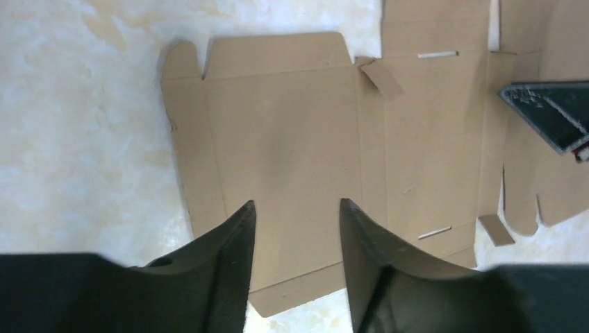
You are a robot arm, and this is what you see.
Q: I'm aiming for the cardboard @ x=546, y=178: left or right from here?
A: It's right for the cardboard @ x=546, y=178.
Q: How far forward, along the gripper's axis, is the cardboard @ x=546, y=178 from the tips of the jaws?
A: 16.5 cm ahead.
